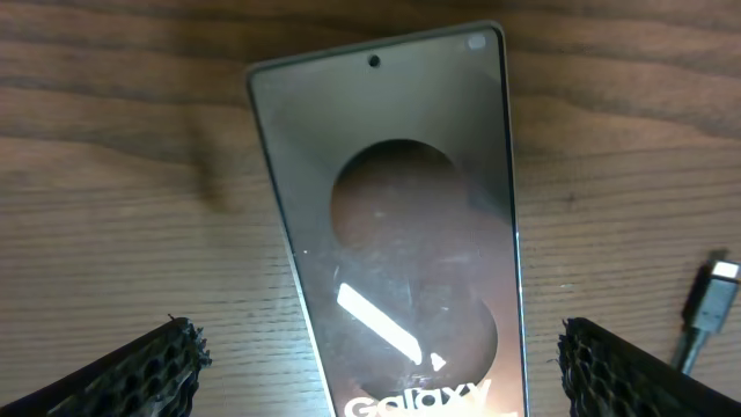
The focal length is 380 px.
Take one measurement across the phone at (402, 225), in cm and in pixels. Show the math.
Physical size: about 7.7 cm
Opposite edges: (285, 234), (515, 218)
Size in pixels = sqrt((515 - 285)^2 + (234 - 218)^2) = 231 px
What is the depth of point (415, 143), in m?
0.116
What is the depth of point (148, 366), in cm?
7.8
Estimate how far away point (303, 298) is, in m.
0.133
